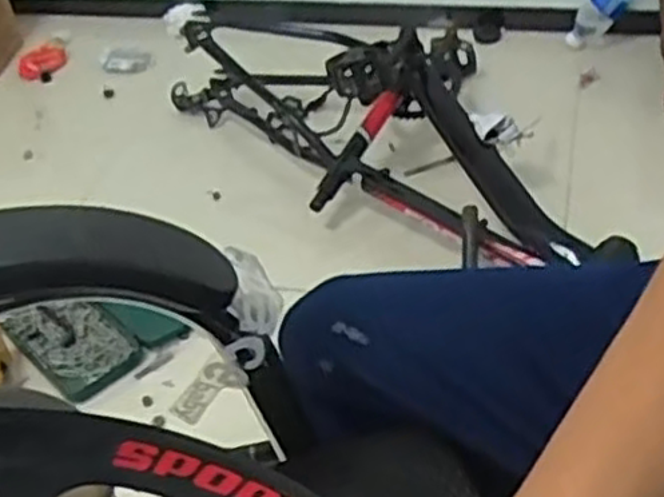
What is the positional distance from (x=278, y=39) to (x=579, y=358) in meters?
1.118

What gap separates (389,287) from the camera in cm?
59.4

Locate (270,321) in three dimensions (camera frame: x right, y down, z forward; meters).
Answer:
(-0.033, 0.039, 0.474)

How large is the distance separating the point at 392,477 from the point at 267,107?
1160 mm

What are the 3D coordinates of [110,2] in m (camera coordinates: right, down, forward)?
(-0.478, -0.530, 1.968)

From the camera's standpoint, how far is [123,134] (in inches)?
64.95

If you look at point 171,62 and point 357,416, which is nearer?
point 357,416

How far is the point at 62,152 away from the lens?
161.2 cm

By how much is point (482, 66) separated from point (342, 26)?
0.925 feet

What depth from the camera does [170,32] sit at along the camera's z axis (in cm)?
185.5

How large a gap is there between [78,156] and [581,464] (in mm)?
1406

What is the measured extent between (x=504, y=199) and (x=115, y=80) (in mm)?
843

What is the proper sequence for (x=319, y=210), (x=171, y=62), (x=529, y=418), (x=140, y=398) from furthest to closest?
(x=171, y=62), (x=319, y=210), (x=140, y=398), (x=529, y=418)

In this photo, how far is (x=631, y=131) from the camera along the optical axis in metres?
1.672

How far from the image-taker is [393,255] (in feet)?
5.220

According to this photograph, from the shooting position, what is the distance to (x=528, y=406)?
53.4 centimetres

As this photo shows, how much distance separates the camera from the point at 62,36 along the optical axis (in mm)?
1864

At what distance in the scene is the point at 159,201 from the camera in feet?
4.913

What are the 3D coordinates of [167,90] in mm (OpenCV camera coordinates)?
(-306, -294, 1688)

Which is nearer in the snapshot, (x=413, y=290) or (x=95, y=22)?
(x=413, y=290)

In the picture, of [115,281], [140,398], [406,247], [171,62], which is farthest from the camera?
[171,62]

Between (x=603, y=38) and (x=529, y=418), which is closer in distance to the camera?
(x=529, y=418)

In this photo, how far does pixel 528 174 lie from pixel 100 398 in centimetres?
80.5
